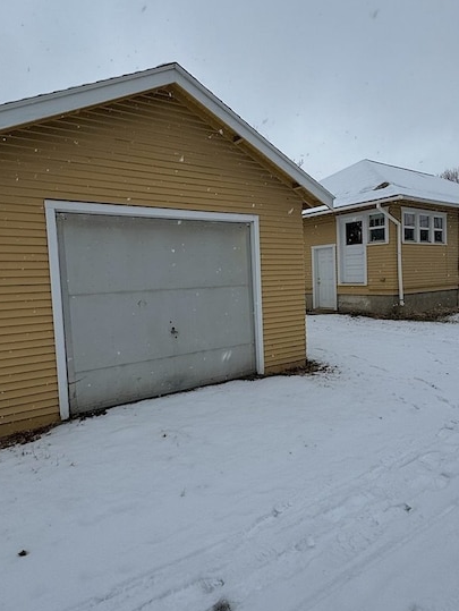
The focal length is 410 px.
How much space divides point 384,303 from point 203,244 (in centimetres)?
870

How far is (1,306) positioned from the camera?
4.76 meters

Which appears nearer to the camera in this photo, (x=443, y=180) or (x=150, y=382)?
(x=150, y=382)

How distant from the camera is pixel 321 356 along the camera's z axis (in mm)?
7892

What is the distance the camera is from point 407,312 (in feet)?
42.1

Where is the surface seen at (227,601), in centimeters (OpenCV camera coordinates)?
(-1, 164, 231)

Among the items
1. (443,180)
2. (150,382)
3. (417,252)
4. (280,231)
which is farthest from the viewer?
(443,180)

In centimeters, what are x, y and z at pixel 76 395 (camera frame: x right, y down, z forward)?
(-188, 110, 525)

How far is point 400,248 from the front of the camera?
12581 millimetres

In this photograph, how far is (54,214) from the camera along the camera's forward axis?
16.5 feet

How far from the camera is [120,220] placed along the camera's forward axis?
18.0ft

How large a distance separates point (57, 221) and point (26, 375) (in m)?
1.84

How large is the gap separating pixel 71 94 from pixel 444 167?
52016mm

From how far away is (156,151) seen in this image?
18.5ft

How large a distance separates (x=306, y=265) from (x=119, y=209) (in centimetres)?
1075

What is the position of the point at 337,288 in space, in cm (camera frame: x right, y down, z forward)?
(386, -63, 1435)

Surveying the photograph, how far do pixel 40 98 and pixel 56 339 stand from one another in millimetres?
2685

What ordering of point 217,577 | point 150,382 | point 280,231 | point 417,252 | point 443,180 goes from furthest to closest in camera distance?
point 443,180 → point 417,252 → point 280,231 → point 150,382 → point 217,577

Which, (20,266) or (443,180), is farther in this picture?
(443,180)

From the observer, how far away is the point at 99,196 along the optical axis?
17.2ft

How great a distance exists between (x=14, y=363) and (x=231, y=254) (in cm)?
328

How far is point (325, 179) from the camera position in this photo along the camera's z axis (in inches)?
635
